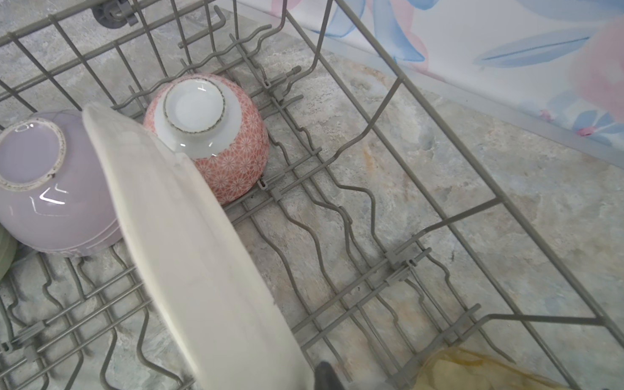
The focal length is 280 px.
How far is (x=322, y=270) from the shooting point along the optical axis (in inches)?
9.95

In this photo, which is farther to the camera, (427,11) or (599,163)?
(599,163)

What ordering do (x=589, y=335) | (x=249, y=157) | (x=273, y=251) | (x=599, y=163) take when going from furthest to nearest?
(x=599, y=163) → (x=589, y=335) → (x=273, y=251) → (x=249, y=157)

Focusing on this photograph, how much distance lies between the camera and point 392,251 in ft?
0.88

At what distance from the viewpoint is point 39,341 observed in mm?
194

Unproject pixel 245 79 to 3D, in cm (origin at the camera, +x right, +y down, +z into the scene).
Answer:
(-7.3, -11.4, 30.4)

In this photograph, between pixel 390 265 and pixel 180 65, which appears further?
pixel 180 65

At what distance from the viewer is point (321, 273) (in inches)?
9.95

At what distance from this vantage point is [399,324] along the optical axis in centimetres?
25.2

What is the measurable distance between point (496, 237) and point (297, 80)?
24.7 cm

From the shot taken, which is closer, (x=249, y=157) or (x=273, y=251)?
(x=249, y=157)

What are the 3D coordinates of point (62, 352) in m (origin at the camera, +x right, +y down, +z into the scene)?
(-0.201, 0.119, 0.195)

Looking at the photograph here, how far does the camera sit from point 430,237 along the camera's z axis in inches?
11.20

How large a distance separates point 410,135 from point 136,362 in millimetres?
323

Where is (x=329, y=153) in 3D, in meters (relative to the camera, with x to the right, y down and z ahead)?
(0.014, -0.037, 0.292)

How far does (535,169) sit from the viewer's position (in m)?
0.33

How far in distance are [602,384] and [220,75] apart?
0.44 meters

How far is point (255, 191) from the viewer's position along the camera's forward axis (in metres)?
0.27

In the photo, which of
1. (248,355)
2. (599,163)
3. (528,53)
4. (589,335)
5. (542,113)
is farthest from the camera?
(542,113)

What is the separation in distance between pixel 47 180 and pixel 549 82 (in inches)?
18.26

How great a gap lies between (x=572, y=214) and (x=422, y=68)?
205 millimetres

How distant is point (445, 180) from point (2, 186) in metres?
0.37

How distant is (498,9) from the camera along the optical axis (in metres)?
0.30
